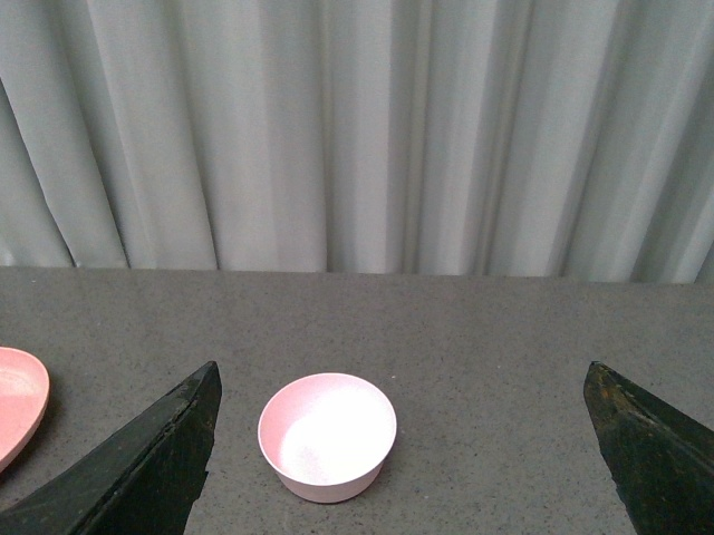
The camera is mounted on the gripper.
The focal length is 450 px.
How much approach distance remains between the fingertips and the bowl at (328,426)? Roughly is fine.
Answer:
It's 0.23 metres.
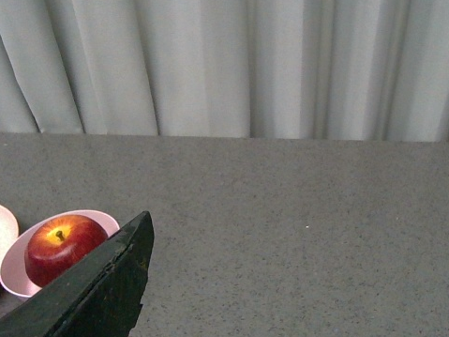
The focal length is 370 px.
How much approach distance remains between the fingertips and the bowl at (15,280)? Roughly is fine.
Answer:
It's 0.19 metres.
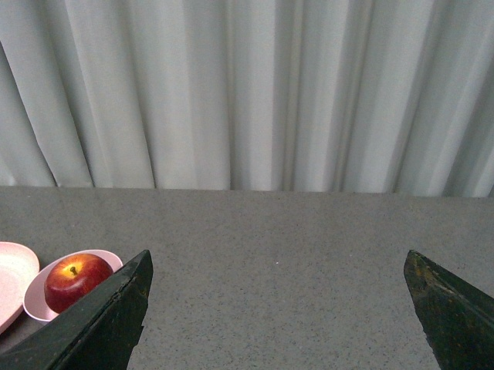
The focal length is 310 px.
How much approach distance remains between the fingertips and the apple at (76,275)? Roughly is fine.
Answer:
It's 0.19 metres.
